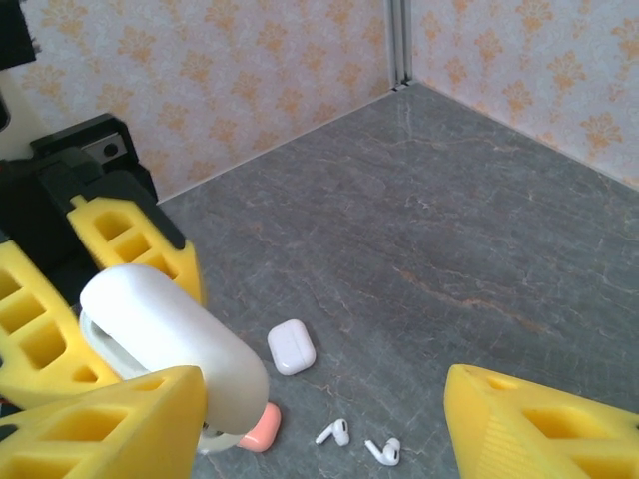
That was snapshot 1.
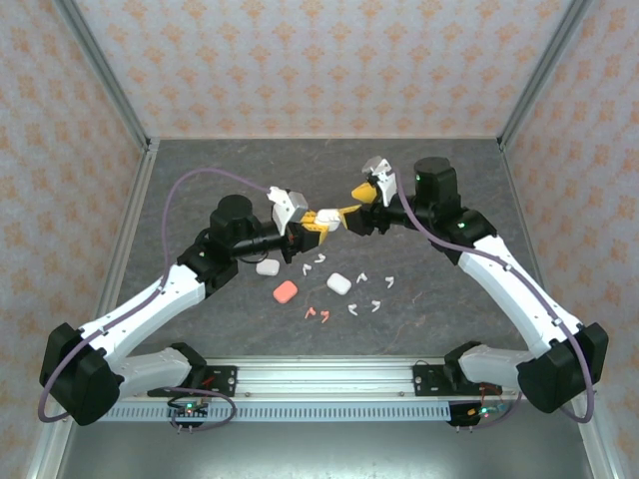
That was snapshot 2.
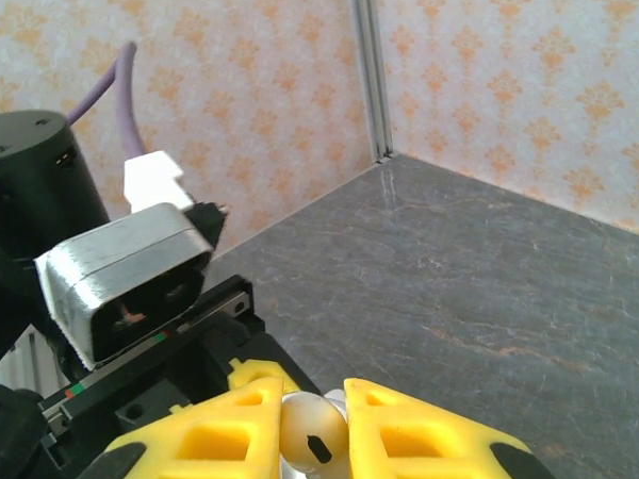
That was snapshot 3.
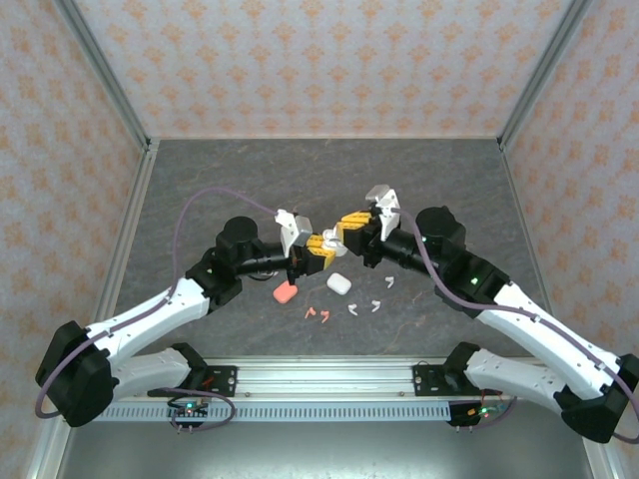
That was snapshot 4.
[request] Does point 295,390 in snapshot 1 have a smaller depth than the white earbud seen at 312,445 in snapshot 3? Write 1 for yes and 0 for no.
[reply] 0
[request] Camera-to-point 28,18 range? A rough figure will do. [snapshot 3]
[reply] 528 millimetres
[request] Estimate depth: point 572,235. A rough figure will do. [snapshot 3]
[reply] 592 millimetres
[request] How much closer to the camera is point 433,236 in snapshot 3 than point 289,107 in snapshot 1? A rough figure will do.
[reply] 133 millimetres
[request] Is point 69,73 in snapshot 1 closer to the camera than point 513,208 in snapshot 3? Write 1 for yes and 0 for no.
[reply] 1
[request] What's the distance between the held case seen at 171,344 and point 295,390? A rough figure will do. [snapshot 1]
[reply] 331 millimetres
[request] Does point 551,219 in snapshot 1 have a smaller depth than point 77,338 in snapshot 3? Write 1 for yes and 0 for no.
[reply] 0
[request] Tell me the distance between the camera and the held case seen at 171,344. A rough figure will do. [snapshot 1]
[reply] 100 millimetres
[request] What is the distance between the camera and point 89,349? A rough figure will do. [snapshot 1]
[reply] 112 millimetres
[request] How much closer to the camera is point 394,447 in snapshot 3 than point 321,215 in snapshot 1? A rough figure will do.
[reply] 506 millimetres
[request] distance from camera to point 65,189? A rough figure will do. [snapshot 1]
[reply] 132 millimetres
